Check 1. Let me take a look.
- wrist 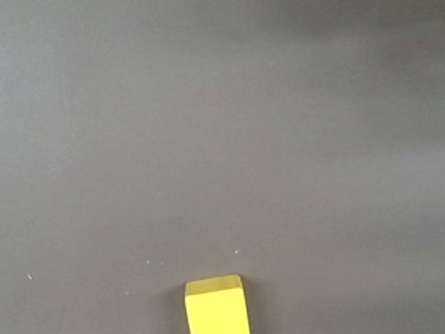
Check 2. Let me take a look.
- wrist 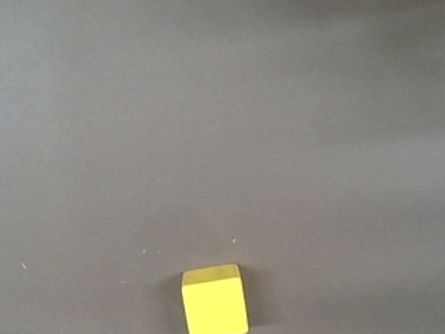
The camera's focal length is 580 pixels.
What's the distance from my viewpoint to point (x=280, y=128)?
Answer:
Approximately 50.5 centimeters.
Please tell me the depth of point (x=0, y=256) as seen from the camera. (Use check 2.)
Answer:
Depth: 50.6 centimeters.
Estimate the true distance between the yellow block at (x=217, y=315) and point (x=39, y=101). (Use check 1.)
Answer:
Roughly 23.9 centimeters.
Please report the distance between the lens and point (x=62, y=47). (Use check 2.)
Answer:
It's about 49.3 centimeters away.
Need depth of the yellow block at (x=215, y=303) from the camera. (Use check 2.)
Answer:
It's 46.5 centimeters away.
